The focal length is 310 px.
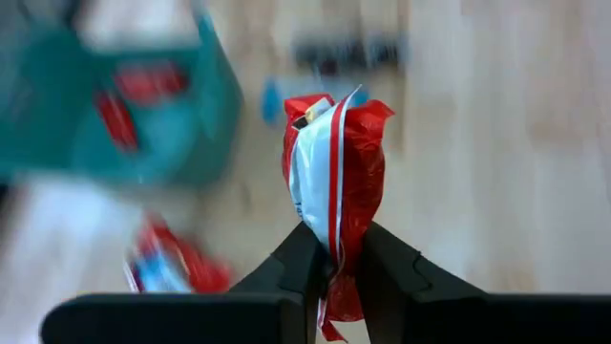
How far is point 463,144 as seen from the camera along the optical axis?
23.2 centimetres

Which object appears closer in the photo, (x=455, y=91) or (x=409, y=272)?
(x=409, y=272)

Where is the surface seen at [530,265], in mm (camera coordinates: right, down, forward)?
(144, 59, 198)

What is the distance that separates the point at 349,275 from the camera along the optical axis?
3.45 inches

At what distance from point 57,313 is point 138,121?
31.8 centimetres

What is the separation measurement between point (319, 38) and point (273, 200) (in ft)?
0.521

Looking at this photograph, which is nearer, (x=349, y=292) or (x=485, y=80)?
(x=349, y=292)

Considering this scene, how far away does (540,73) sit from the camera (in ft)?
0.766

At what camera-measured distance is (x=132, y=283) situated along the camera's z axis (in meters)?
0.236

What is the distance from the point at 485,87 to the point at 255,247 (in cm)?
22.1

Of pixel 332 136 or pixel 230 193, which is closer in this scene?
pixel 332 136

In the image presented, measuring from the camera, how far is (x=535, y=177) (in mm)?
213

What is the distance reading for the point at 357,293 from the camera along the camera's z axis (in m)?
0.092

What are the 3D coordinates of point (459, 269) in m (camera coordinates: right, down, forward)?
(0.102, 0.064, 0.207)

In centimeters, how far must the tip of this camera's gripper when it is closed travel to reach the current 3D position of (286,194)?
14.7

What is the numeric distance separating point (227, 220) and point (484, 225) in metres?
0.195

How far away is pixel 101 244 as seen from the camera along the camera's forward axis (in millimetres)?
283

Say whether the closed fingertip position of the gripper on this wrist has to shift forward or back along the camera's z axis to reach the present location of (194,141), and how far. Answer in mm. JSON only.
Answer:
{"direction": "forward", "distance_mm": 100}

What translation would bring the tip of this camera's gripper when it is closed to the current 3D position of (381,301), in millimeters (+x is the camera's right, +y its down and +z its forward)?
(7, 11, -36)

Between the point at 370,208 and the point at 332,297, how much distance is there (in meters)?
0.029

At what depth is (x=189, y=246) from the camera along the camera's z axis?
246 mm

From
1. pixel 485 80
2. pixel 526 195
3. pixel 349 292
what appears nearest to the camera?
pixel 349 292

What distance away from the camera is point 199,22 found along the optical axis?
24.5 cm

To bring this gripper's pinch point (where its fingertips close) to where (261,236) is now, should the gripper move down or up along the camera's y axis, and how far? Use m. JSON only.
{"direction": "down", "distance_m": 0.030}

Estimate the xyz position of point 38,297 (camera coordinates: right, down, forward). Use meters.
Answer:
(-0.248, 0.113, 0.281)

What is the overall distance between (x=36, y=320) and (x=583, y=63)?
1.637 ft

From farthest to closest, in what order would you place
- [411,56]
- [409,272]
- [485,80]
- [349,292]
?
[411,56] → [485,80] → [349,292] → [409,272]
